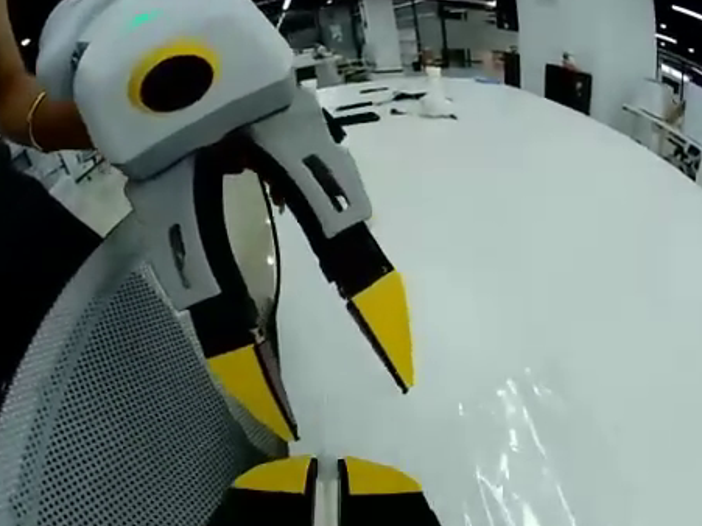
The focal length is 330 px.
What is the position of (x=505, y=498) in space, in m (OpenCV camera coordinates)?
(0.109, 0.153, 0.161)

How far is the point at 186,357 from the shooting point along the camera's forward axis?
0.219m

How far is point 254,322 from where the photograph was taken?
0.125m

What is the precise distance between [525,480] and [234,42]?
0.282 meters

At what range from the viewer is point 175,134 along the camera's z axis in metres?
0.096

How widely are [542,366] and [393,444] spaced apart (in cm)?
14.4

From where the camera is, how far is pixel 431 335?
10.90 inches

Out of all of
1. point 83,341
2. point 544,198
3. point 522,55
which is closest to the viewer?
point 83,341

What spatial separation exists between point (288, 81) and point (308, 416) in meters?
0.220

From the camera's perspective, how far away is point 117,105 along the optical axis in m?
0.074

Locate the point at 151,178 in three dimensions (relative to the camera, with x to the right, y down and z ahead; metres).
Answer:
(-0.081, -0.037, 0.115)

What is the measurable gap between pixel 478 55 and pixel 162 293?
645.6 cm

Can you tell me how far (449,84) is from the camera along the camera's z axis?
51.49 inches

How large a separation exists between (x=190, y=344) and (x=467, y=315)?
242 mm

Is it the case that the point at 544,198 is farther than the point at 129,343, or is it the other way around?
the point at 544,198

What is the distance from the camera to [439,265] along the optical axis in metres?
0.348

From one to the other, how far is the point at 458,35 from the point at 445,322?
258.41 inches

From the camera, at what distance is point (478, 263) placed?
344mm

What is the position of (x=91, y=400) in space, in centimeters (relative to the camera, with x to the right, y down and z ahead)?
(-15.2, 7.7, 13.6)

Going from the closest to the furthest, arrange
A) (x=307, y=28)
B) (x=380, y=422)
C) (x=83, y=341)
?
(x=83, y=341) → (x=380, y=422) → (x=307, y=28)

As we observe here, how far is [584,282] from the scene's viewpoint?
1.001ft

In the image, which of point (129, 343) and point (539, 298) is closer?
point (129, 343)

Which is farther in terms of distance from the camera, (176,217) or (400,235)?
(400,235)
